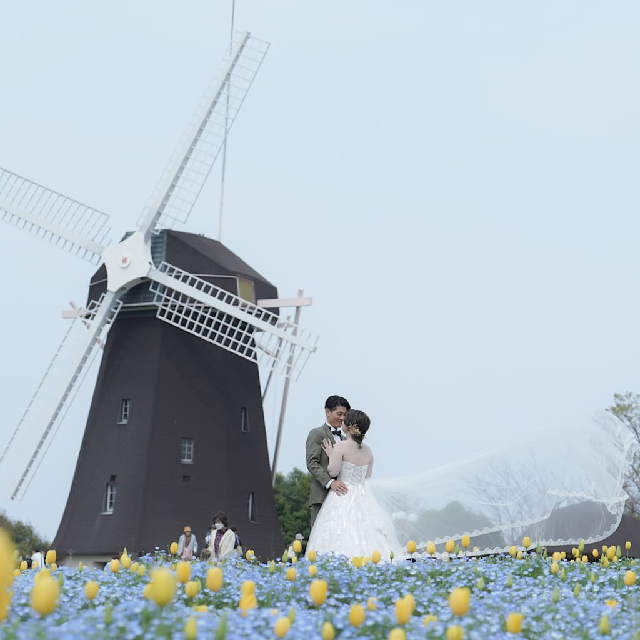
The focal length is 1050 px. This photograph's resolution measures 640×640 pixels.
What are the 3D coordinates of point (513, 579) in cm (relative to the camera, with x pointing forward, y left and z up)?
(713, -131, -176)

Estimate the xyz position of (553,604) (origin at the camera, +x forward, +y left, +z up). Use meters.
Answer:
(6.00, -1.33, -1.62)

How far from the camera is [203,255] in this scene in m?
23.9

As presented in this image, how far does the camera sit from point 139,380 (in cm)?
2323

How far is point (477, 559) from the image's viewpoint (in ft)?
30.0

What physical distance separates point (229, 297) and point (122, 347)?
2.74m

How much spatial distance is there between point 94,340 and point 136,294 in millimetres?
1387

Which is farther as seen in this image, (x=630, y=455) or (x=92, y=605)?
(x=630, y=455)

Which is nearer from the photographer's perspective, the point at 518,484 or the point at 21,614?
the point at 21,614

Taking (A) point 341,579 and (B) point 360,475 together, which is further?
(B) point 360,475

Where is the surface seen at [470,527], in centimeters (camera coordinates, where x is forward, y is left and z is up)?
(943, -136, -187)

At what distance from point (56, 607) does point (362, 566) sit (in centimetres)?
264

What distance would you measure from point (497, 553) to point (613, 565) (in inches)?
65.7

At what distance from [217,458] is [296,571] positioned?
55.3 feet

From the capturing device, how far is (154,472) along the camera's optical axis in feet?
73.9

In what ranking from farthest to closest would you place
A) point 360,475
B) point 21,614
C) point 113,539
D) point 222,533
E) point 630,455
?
point 113,539 > point 222,533 > point 630,455 > point 360,475 > point 21,614

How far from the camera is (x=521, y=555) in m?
8.21

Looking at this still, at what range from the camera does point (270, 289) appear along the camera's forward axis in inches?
985

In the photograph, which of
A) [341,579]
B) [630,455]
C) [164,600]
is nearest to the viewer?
[164,600]

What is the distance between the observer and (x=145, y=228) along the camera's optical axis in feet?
76.9

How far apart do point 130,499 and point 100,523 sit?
98 cm

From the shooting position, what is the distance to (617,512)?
10.0 m

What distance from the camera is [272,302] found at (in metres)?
23.8
